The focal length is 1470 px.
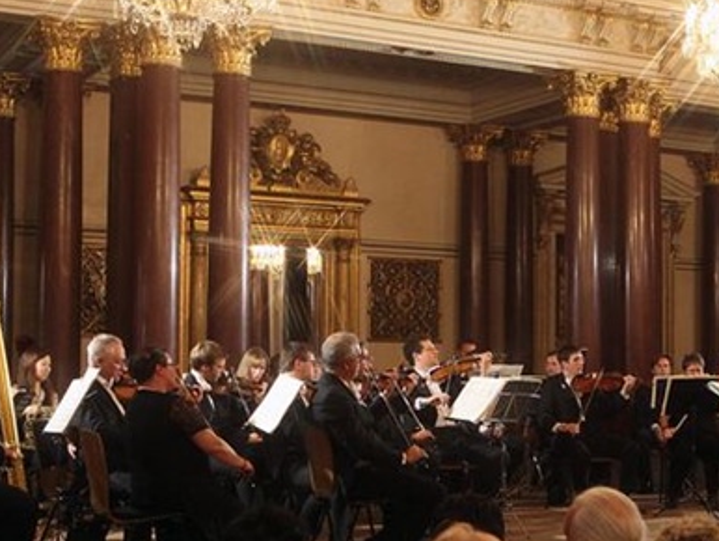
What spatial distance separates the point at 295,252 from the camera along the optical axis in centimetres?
1793

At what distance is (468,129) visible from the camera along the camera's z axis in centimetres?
1928

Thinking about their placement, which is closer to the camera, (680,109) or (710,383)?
(710,383)

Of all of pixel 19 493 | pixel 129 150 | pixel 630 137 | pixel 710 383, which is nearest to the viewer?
pixel 19 493

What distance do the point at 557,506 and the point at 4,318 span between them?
245 inches

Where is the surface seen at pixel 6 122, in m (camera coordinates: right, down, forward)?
(-3.84, -1.61, 15.90)

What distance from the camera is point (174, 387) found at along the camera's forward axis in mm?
7448

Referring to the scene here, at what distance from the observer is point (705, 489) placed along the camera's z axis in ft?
48.1

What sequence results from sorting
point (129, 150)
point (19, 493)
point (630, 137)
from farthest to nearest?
point (630, 137) → point (129, 150) → point (19, 493)

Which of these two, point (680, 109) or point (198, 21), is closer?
point (198, 21)

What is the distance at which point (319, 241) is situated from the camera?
18.1 m

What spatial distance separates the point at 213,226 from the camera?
13.4m

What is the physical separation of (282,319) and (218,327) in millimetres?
4338

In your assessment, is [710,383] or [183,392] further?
[710,383]

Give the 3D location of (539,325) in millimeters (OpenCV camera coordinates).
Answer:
(2380, 726, 19528)

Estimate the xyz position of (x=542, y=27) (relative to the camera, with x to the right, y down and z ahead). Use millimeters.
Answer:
(1927, -2552, 15367)

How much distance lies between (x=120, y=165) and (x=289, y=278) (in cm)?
445

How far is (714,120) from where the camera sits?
20.8 metres

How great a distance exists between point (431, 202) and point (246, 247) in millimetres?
6103

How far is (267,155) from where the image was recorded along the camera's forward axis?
17713 millimetres

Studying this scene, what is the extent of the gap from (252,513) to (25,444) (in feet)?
23.9

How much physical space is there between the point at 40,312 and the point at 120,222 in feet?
3.68

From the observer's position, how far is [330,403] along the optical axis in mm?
8399
